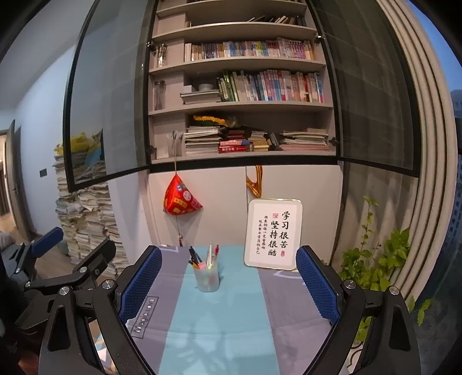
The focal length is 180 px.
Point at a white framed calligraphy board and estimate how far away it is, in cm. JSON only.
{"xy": [273, 233], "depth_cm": 58.4}
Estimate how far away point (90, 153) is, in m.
0.479
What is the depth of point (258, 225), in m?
0.605
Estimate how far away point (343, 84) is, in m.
0.647
